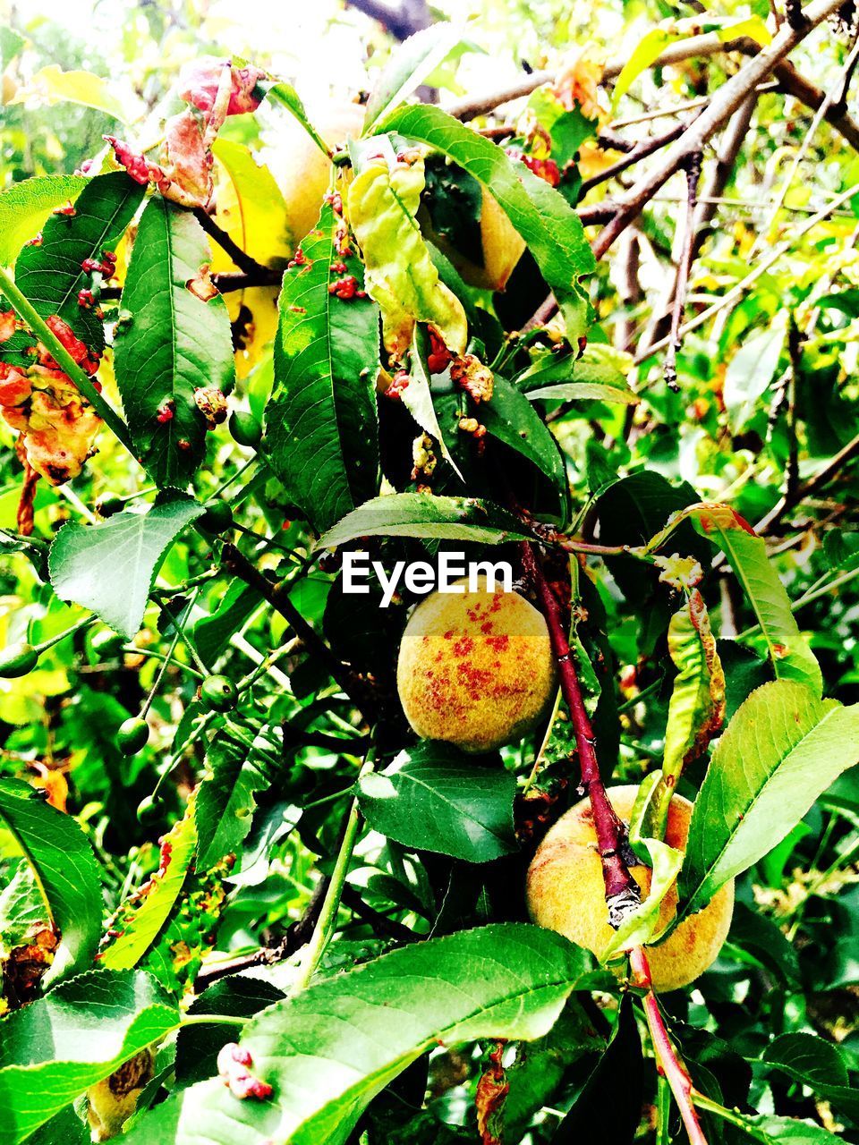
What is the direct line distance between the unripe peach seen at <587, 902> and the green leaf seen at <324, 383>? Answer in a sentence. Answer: The distance of the unripe peach seen at <587, 902> from the green leaf seen at <324, 383> is about 0.158 metres.
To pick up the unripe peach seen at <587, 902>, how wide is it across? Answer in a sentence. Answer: To fit around the unripe peach seen at <587, 902>, the fingers should spread 0.048 metres.
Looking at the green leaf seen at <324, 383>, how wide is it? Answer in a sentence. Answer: The real-world width of the green leaf seen at <324, 383> is close to 0.028 metres.
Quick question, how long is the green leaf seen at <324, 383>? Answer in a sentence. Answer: Measured along its longest side, the green leaf seen at <324, 383> is about 0.090 metres.
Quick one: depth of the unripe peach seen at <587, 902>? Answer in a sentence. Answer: The unripe peach seen at <587, 902> appears at a camera distance of 0.330 metres.
